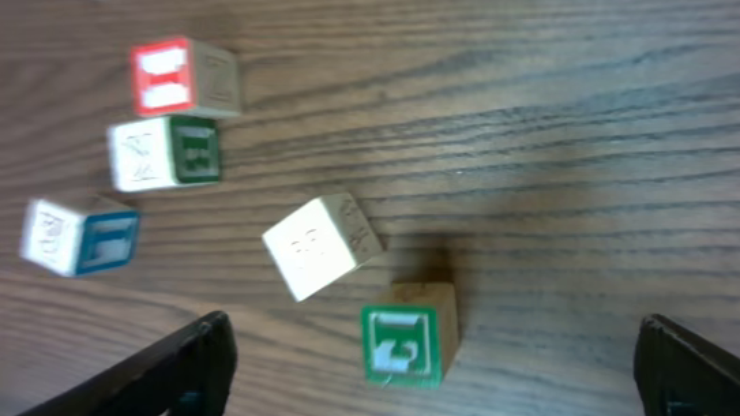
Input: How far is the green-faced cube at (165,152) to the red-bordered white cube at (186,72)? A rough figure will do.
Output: 34 millimeters
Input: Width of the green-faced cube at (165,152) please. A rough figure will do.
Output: 29 millimeters
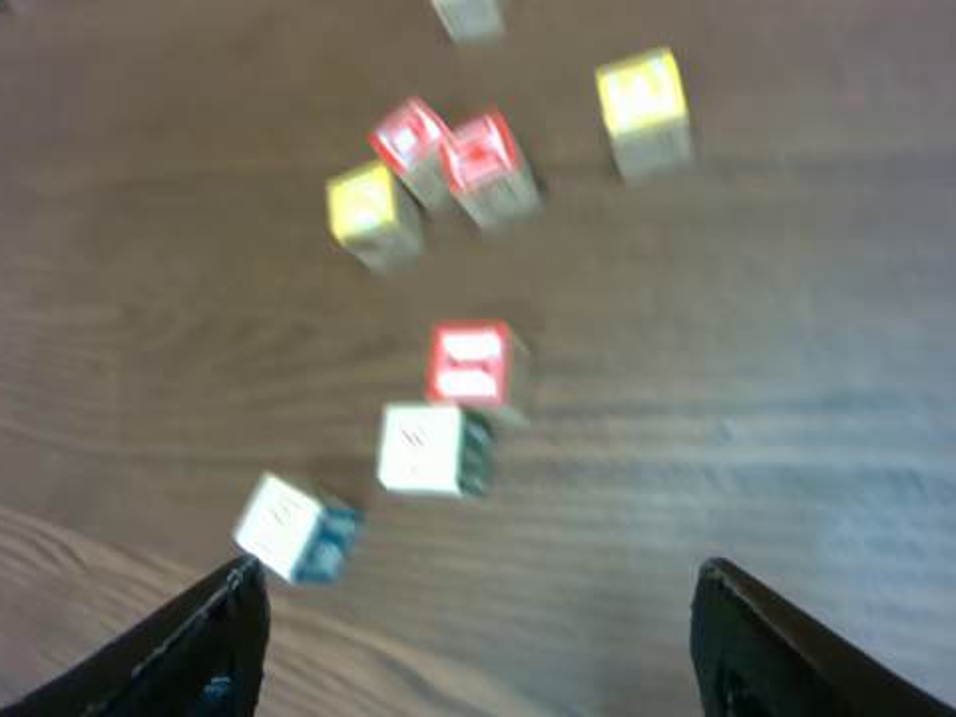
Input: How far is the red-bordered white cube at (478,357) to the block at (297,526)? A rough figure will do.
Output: 94 millimeters
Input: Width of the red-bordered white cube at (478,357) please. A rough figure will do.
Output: 37 millimeters
